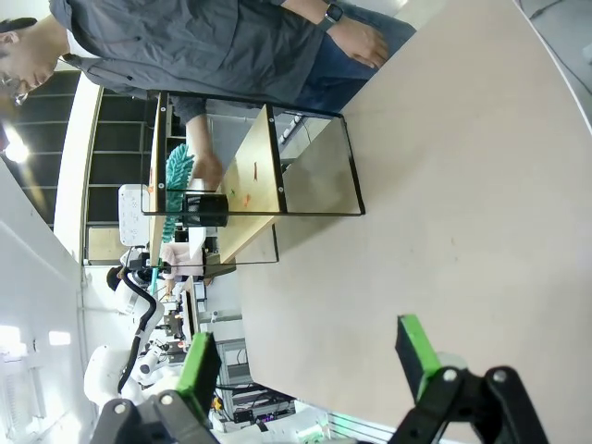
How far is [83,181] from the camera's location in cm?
466.6

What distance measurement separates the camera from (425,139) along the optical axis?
0.439 meters

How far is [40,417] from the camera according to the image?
7.500ft

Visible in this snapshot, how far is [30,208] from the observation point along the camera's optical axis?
301.5cm

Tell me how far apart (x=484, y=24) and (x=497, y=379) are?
42.6 centimetres

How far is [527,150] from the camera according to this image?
29.7 centimetres

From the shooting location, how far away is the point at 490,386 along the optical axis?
0.269 feet

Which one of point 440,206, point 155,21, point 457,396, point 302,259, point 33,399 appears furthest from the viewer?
point 33,399

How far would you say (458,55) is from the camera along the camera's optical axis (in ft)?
1.204

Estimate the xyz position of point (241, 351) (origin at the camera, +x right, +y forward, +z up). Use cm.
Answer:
(-49.5, 285.2, -111.8)

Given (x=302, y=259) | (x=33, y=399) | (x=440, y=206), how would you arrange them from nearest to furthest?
(x=440, y=206), (x=302, y=259), (x=33, y=399)

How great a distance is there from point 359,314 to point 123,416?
54.2cm

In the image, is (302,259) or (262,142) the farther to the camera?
(302,259)

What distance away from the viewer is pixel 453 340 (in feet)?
1.291

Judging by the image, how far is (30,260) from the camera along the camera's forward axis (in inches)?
116.63

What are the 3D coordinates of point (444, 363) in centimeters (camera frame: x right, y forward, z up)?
(5.2, 10.3, -4.8)

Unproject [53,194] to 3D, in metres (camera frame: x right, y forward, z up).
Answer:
(-3.902, 4.317, 0.543)

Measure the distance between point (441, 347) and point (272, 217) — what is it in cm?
32.3

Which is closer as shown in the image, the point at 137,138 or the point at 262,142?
the point at 262,142

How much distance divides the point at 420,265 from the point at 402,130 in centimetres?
20.3

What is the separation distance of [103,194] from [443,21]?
19.220 ft

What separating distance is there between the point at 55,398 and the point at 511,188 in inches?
178.50

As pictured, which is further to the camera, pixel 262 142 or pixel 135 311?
pixel 135 311
